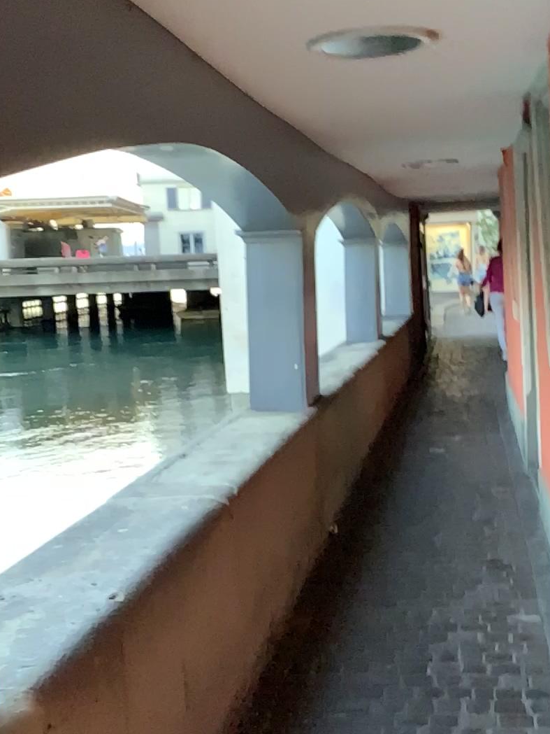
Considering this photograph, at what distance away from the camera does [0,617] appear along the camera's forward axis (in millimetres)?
2386

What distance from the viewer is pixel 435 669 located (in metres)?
3.67

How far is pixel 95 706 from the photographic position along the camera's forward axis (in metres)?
2.26

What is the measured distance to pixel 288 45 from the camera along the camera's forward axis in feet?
10.8

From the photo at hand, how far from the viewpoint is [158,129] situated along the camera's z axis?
2.92m

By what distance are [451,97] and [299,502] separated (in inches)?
68.1

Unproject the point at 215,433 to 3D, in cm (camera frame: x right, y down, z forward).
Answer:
(-24, 27, 450)

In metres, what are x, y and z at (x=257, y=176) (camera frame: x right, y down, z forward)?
(-0.07, -0.74, 4.37)

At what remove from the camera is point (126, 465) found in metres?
3.99

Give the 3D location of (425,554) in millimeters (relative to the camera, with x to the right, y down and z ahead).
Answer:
(670, 834, 4954)

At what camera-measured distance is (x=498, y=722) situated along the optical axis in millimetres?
3241

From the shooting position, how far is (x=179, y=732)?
2.83 meters

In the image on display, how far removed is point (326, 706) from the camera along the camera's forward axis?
3459mm
